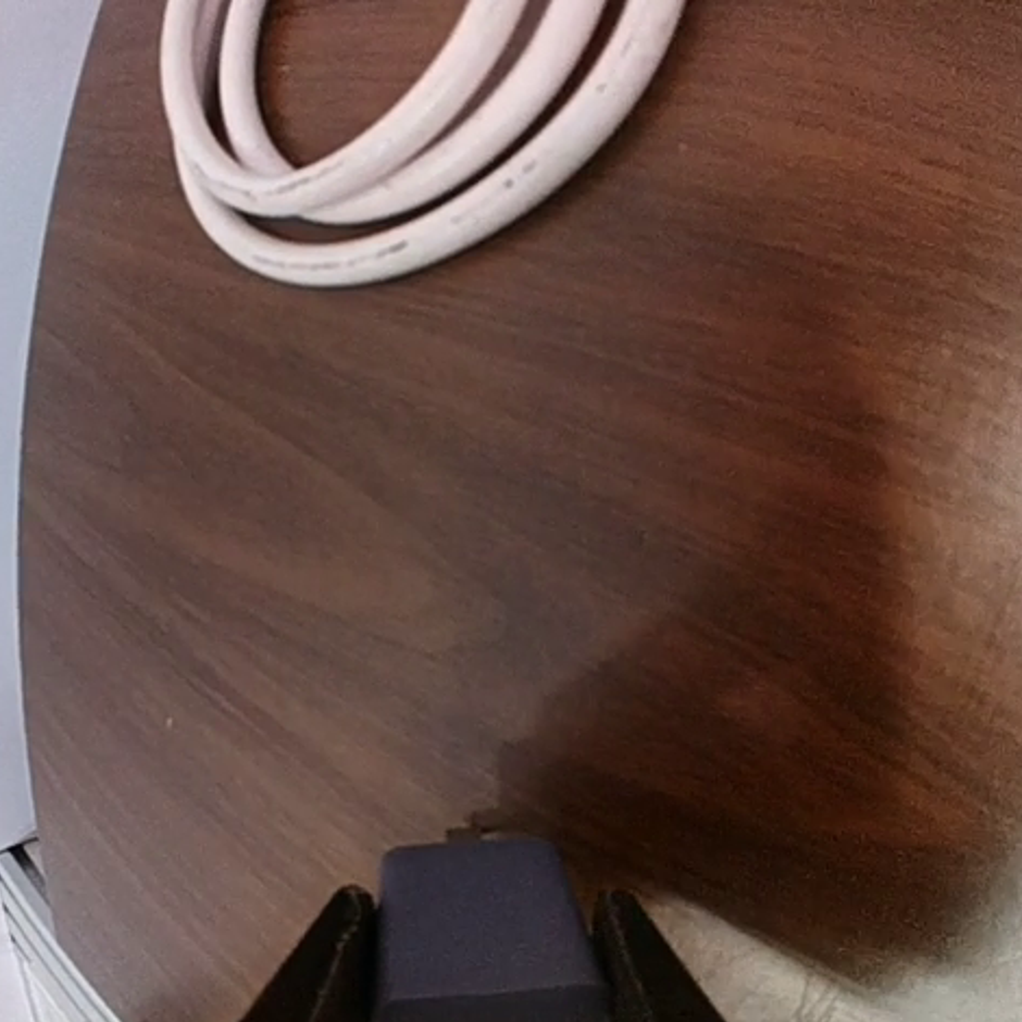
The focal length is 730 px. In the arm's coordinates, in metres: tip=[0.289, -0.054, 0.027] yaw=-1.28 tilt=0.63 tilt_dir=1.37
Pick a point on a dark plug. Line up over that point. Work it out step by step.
Dark plug: at (483, 957)
Where the gripper would land: (558, 855)
Offset right in the picture ≈ 0.008 m, after correcting for the viewing angle (in raw pixels, the point is left of the landing spot)
Offset up in the picture ≈ 0.006 m, after correcting for the viewing angle (in raw pixels, the point is below the landing spot)
Picture right, in the arm's axes = (cos(yaw), sin(yaw)) = (cos(-1.28), sin(-1.28)) = (0.287, -0.958)
Picture up, in the arm's axes = (-sin(yaw), cos(yaw)) = (0.958, 0.287)
Move = offset right · picture right + offset up · picture up = 0.008 · (0.287, -0.958) + 0.006 · (0.958, 0.287) = (0.008, -0.006) m
New position = tip + move = (0.289, -0.054) + (0.008, -0.006) = (0.297, -0.060) m
Distance to move = √(0.008² + (-0.006)²) = 0.010 m
Lined up to begin with (within 0.02 m)? 0.010 < 0.02, so yes
